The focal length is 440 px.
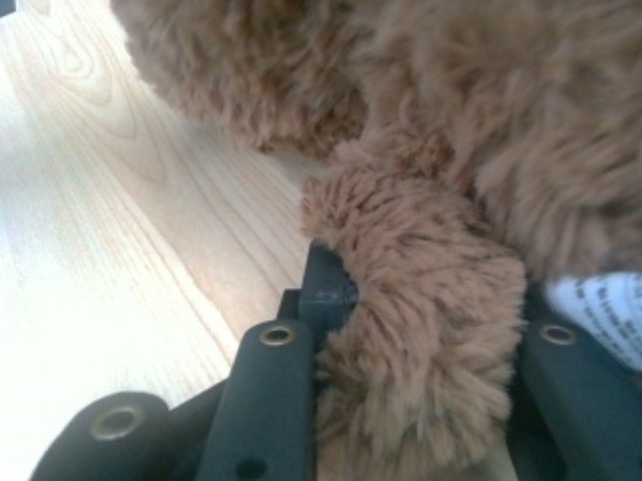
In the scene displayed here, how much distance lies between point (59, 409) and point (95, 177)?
0.101 metres

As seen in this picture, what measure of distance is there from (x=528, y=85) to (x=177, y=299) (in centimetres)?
11.9

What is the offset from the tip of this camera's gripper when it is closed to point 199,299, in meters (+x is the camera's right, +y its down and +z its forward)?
(-0.056, 0.012, 0.031)

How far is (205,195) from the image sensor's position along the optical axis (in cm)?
17.1

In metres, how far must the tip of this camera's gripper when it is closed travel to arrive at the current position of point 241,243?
0.060

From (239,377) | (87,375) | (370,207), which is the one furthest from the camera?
(87,375)

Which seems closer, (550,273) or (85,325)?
(550,273)

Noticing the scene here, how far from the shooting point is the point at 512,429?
0.231ft

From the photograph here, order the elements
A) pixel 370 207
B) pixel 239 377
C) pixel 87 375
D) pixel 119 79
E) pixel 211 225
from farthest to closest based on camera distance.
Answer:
pixel 119 79 → pixel 211 225 → pixel 87 375 → pixel 370 207 → pixel 239 377

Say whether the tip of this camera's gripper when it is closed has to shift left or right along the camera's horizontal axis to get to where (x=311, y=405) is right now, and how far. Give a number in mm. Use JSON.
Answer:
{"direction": "left", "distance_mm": 19}

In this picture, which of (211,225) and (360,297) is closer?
(360,297)

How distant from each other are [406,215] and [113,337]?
10.6 cm

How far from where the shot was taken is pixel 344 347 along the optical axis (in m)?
0.075

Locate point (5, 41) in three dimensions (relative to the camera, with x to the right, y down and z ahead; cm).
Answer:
(-21.2, -13.5, 31.0)

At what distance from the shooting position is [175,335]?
13.6 centimetres

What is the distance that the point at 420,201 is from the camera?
0.083 metres

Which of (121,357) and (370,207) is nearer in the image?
(370,207)

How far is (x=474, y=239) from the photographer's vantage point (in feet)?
0.257

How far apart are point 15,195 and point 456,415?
209 mm

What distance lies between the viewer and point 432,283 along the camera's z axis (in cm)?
7.4

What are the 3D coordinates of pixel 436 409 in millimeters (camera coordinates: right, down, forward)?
(18, 27, 68)

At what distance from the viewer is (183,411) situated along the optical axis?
6.7 centimetres

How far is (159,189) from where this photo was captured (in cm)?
17.9

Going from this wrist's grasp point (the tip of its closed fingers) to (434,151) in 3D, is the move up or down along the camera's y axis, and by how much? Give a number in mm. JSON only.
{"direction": "up", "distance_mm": 24}

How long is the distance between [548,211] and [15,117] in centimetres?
27.1

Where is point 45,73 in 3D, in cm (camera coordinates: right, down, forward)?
(-16.1, -9.8, 26.7)

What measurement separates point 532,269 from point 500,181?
17mm
